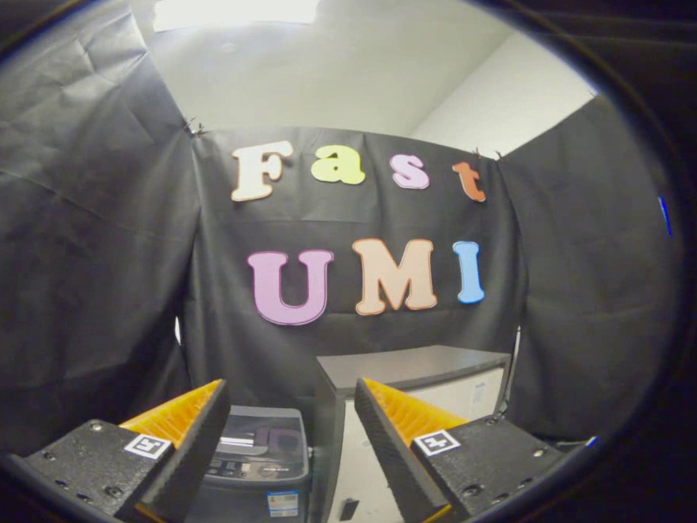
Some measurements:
> In this photo, does the spot at pixel column 360, row 191 lie less than 2 meters from the point the shot was taken from?
yes
> distance the spot at pixel column 195, row 441 and the spot at pixel column 172, row 432
0.011 meters
> Estimate the distance between the camera and the spot at pixel column 371, row 323.
0.798 meters
> Who is nearer to the camera, the spot at pixel column 451, row 205 or the spot at pixel column 172, row 432?
the spot at pixel column 172, row 432
> distance from camera to the spot at pixel column 242, row 191?
0.866 meters
> The spot at pixel column 242, row 191 to the spot at pixel column 451, row 205, how far?
0.852 meters
> Please report the distance between the lens and the spot at pixel column 195, row 441.
0.060 meters
